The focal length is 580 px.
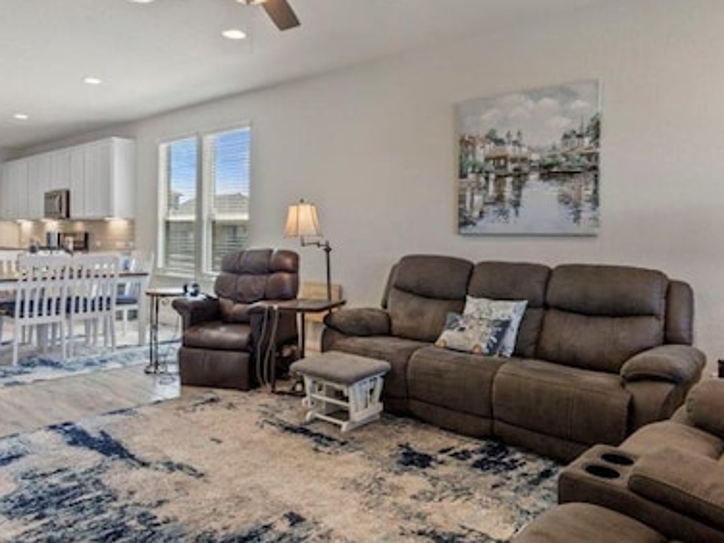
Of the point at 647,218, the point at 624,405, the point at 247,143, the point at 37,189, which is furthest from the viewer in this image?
the point at 37,189

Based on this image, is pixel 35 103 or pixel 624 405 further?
pixel 35 103

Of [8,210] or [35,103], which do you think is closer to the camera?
[35,103]

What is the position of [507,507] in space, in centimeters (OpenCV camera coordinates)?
(62, 102, 269)

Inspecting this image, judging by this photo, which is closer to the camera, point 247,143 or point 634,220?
point 634,220

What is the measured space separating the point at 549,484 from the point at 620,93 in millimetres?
2381

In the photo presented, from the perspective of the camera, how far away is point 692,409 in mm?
2322

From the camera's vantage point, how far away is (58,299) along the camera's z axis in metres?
4.99

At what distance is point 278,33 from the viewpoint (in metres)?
4.09

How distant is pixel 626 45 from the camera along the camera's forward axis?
364 centimetres

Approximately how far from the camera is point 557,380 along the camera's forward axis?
3.19m

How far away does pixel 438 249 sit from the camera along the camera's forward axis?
4.58 metres

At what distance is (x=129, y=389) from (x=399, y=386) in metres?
2.04

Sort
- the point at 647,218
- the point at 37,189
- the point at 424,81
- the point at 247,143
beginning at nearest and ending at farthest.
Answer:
1. the point at 647,218
2. the point at 424,81
3. the point at 247,143
4. the point at 37,189

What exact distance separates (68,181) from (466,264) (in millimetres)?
6491

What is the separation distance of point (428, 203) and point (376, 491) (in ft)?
8.03

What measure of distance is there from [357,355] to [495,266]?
112 cm

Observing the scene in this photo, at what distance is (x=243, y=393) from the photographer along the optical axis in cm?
426

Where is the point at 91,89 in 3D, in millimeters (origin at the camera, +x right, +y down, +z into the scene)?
(-2812, -1889, 5607)

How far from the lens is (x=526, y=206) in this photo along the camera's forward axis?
409 cm

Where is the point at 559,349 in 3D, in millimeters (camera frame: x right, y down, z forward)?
(1168, 451, 3632)

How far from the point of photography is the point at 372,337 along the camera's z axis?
413 centimetres

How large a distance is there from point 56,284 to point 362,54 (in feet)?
10.9
